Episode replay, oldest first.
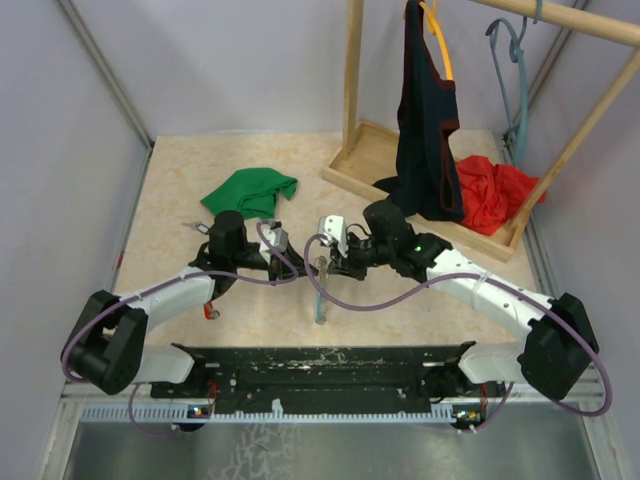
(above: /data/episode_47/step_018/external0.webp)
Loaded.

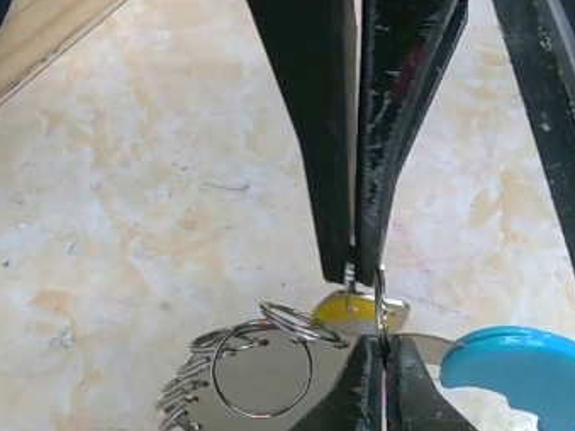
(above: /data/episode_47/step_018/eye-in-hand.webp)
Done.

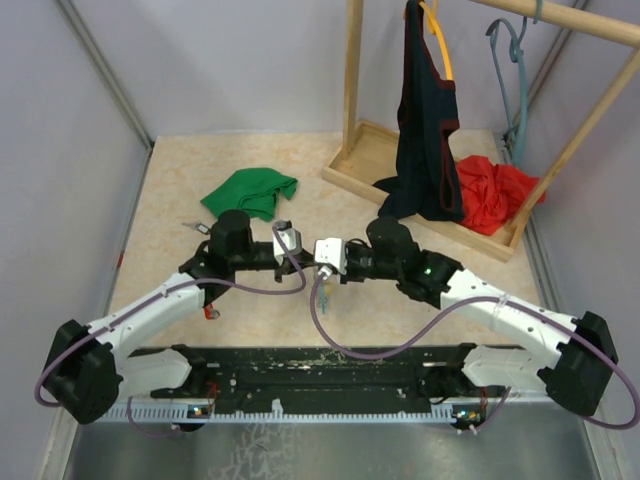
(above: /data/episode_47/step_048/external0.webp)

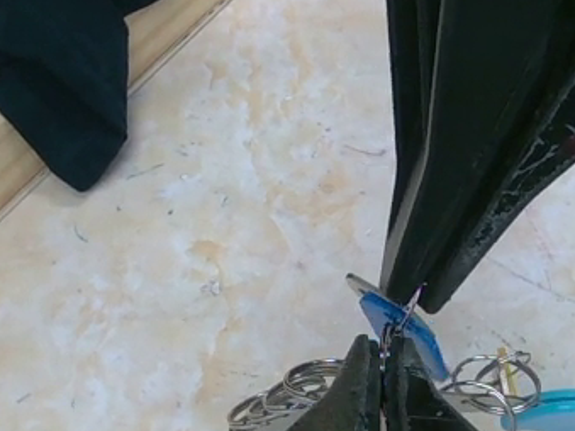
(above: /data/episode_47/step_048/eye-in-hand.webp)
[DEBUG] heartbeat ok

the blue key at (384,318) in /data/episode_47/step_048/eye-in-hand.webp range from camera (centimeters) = 14
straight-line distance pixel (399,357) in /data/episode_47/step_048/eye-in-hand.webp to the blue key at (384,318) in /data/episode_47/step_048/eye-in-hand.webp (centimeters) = 2
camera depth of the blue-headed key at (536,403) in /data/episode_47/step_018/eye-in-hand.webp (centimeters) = 16
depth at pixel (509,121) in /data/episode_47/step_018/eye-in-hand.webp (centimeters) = 41
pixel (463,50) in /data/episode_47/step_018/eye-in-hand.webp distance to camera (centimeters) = 46
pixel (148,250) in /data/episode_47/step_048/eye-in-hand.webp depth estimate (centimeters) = 41
